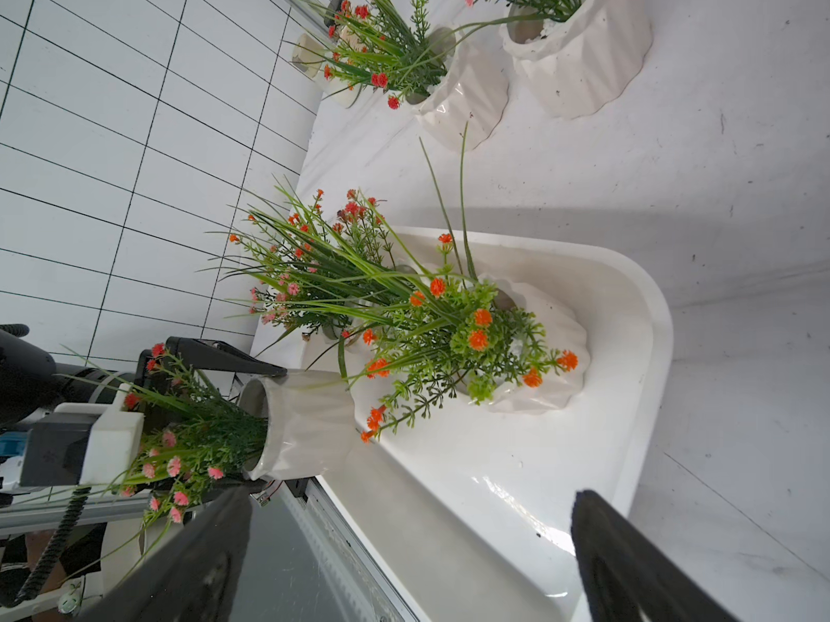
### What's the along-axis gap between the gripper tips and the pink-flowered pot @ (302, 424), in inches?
6.3 inches

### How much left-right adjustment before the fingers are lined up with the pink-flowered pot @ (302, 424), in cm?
left: 9.2 centimeters

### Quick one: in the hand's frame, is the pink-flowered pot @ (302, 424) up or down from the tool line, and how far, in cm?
down: 12.3 centimeters

